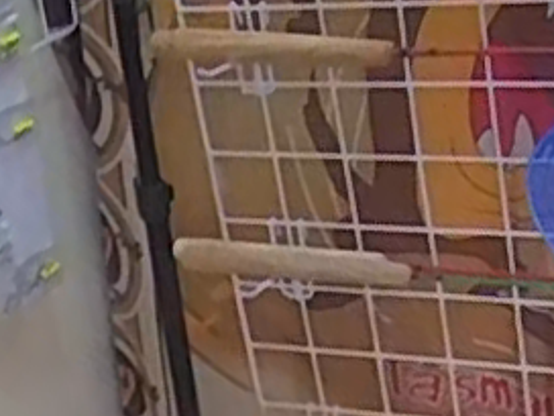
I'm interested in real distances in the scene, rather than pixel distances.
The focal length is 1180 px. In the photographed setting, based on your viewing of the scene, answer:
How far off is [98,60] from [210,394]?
1.130 feet

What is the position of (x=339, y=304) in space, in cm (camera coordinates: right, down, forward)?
(4.9, 7.6, 94.1)

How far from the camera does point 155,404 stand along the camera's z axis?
1.206m

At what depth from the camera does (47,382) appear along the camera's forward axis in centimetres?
110.5

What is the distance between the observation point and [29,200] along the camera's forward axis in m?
1.012

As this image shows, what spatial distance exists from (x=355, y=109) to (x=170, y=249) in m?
0.192

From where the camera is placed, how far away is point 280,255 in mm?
903

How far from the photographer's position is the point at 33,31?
1.015 metres

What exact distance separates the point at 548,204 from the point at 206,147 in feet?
0.880

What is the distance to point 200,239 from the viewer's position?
3.120 ft

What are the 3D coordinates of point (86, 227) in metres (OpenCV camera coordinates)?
(-0.177, 0.017, 1.125)

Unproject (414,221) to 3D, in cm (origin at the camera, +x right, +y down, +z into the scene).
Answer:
(10.6, 1.0, 91.1)

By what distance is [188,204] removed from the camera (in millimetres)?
952

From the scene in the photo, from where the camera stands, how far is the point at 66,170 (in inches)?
42.65

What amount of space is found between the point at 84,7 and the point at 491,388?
1.619ft

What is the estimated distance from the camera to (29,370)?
3.542 feet
